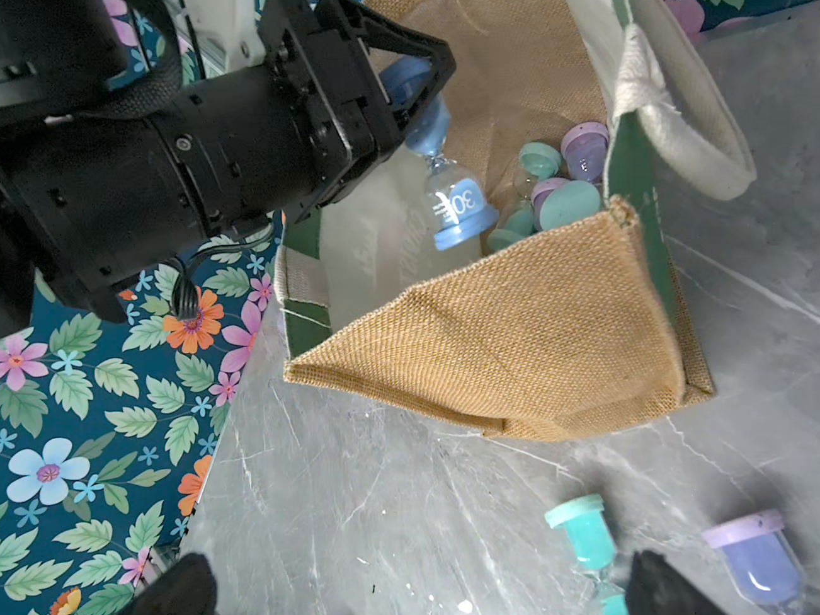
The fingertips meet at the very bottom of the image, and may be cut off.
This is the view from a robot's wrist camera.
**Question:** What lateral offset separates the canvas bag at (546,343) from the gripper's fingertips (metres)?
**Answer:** 0.072 to the right

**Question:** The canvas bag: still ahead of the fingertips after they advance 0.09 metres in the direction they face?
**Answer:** yes

